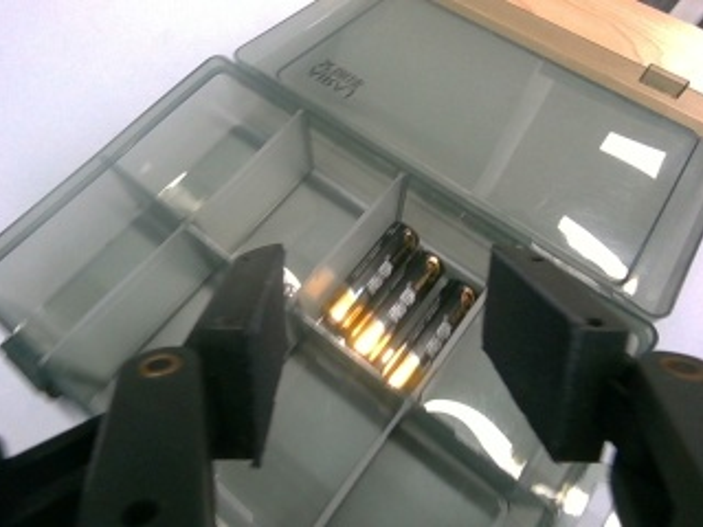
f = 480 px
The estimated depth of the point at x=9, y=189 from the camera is 8.7 inches.
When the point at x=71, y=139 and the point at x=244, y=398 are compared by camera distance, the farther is the point at x=71, y=139.
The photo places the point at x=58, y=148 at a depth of 9.0 inches.
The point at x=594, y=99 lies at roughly 9.2 inches from the camera.
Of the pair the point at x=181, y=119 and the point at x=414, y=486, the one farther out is the point at x=181, y=119.
